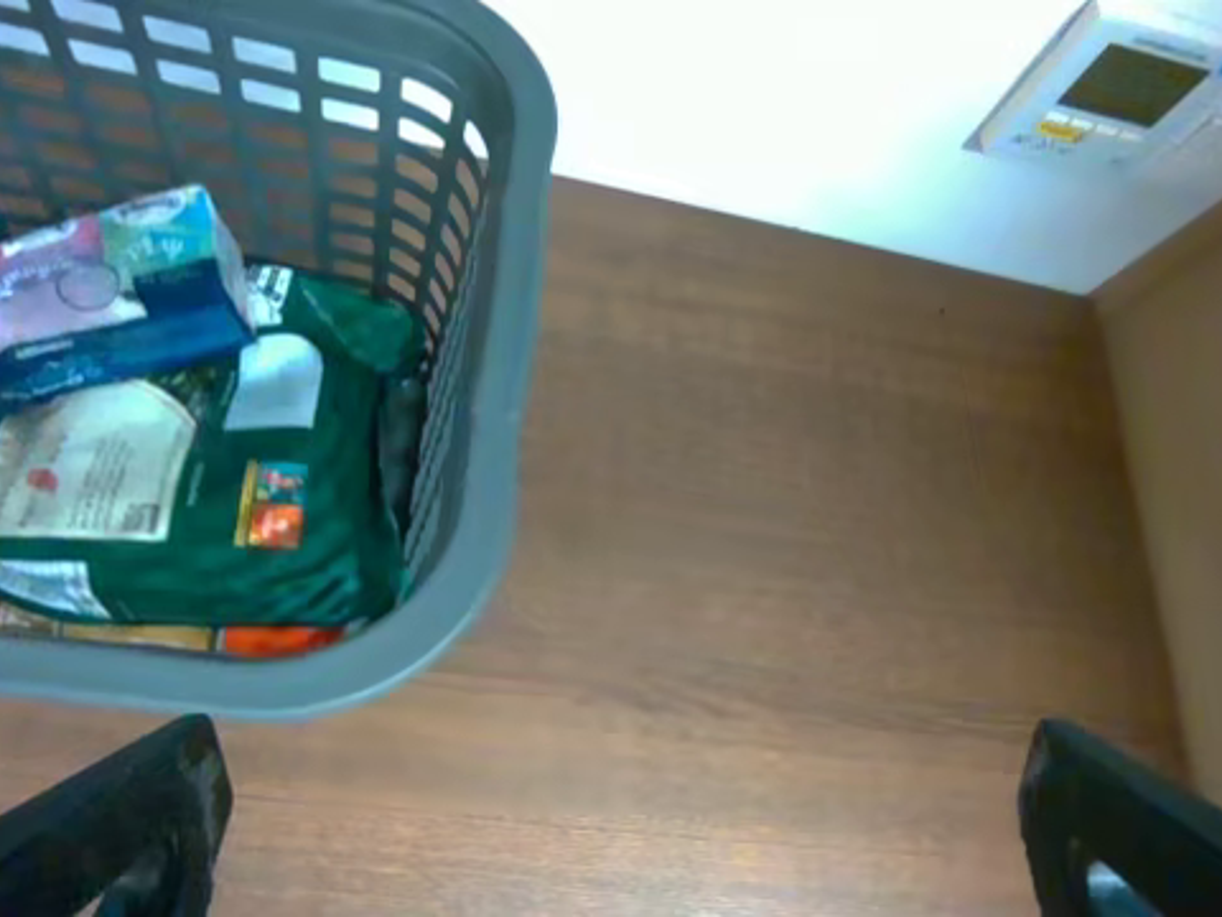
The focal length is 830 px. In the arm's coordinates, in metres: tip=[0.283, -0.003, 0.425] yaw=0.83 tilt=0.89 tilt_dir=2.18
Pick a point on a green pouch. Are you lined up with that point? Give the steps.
Green pouch: pixel (166, 500)
Where the gripper would land if lowered vertically: (433, 816)
Offset right in the picture: about -0.144 m
Offset up in the picture: about 0.134 m
Picture right, in the arm's axes = (cos(yaw), sin(yaw)) = (cos(0.83), sin(0.83)) = (0.675, 0.738)
Picture up, in the arm's axes = (-sin(yaw), cos(yaw)) = (-0.738, 0.675)
Move = offset right * picture right + offset up * picture up = -0.144 * (0.675, 0.738) + 0.134 * (-0.738, 0.675) = (-0.196, -0.016) m
Target = tip + move = (0.283, -0.003) + (-0.196, -0.016) = (0.087, -0.019) m
Length of the move = sqrt((-0.196)^2 + (-0.016)^2) = 0.197 m
Lined up (within 0.02 m)? 0.197 >= 0.02, so no
